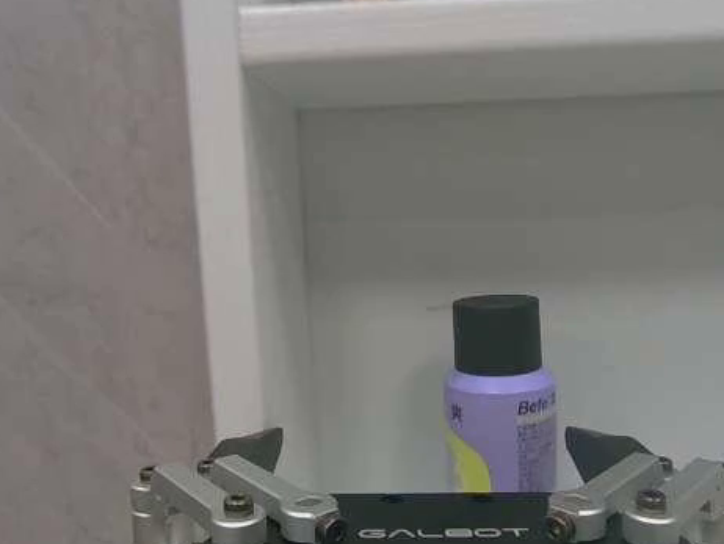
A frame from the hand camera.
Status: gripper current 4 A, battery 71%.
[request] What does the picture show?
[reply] A purple bottle with a black cap stands in a white shelf compartment, with a robot gripper in the foreground.
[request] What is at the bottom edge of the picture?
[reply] A robot gripper
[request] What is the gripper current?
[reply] The gripper current is 4 A.
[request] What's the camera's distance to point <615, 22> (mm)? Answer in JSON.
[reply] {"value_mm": 190}
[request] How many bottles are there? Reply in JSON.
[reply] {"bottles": 1}
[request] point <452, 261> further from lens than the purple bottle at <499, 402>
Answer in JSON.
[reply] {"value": true}
